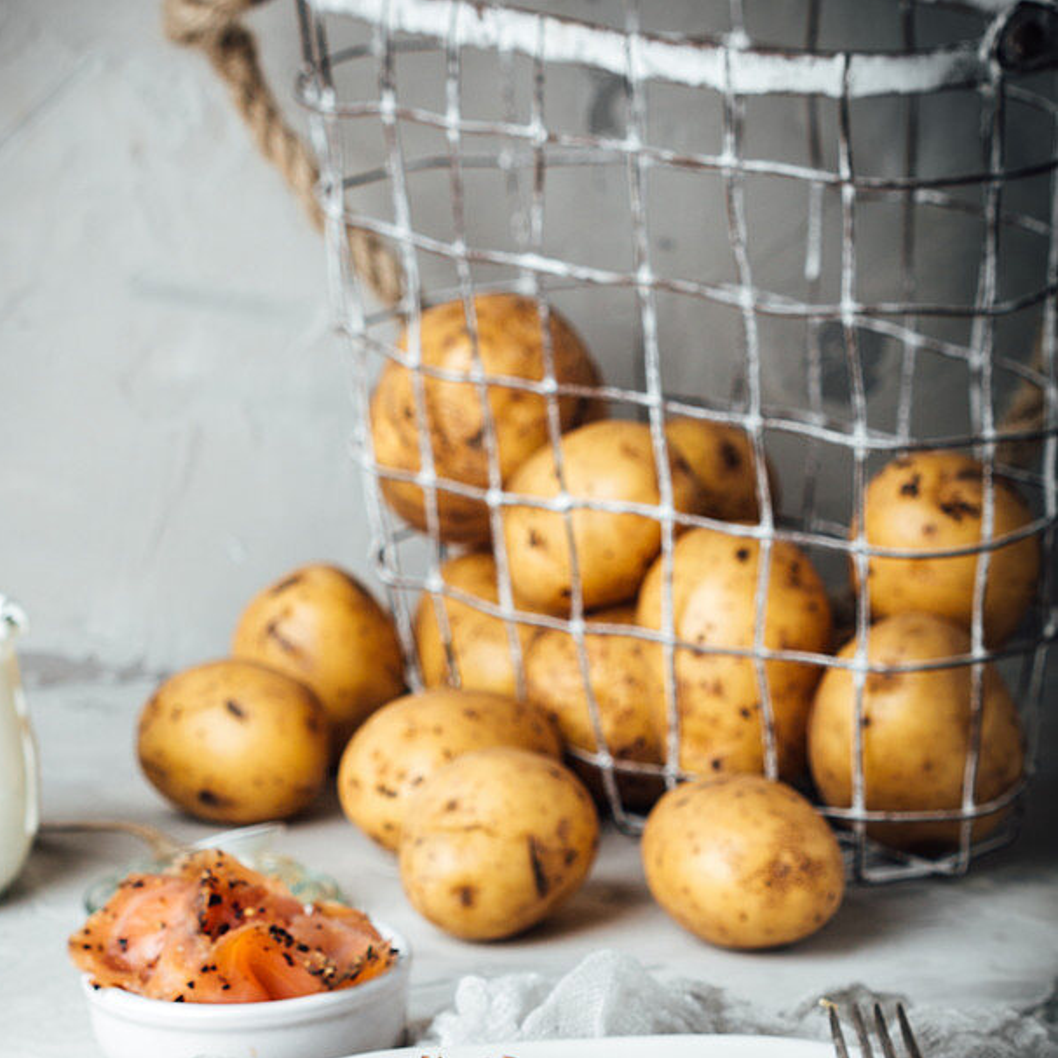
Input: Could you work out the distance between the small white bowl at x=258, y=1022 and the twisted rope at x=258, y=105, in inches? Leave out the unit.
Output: 16.5
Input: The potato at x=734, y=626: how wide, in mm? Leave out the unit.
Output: 55
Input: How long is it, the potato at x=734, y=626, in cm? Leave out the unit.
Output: 7.7
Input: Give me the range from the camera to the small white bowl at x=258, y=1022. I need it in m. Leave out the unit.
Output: 0.790
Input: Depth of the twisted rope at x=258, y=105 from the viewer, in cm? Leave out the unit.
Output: 108.0
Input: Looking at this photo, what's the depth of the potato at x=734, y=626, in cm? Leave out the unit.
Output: 96.2
